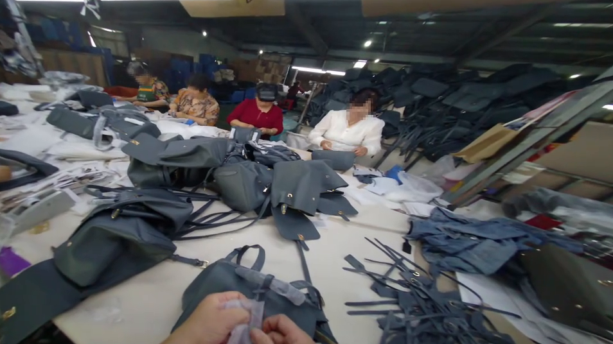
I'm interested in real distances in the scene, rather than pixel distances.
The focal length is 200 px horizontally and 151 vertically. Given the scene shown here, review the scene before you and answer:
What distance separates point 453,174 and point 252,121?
4.830 feet

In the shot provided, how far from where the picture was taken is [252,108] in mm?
1836

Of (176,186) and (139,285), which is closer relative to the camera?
(139,285)

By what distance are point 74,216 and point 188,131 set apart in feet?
2.927

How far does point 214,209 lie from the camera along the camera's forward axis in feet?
2.487

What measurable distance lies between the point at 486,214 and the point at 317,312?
1555mm

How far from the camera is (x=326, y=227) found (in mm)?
889

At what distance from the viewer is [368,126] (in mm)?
1772

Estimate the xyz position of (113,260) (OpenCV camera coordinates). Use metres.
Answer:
(-0.487, 0.310, 0.390)

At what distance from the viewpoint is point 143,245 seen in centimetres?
41.9

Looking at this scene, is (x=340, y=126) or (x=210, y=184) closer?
(x=210, y=184)

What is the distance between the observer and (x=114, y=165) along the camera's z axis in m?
0.764

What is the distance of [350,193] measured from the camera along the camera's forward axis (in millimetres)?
1214

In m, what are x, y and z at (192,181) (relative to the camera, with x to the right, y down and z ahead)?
(-0.509, 0.056, 0.817)

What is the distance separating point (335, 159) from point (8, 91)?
2972 millimetres

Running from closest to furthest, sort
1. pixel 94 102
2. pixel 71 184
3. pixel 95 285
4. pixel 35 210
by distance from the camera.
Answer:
pixel 95 285 → pixel 35 210 → pixel 71 184 → pixel 94 102

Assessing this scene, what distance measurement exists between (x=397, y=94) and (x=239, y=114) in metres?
1.493

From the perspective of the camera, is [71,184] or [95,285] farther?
[71,184]

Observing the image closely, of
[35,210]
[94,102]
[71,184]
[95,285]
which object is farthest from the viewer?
[94,102]

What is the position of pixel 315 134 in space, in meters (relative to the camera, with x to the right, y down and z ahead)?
(0.054, -0.399, 1.768)

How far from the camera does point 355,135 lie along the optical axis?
1812 millimetres

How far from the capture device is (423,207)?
4.262ft

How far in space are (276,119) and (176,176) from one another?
4.649ft
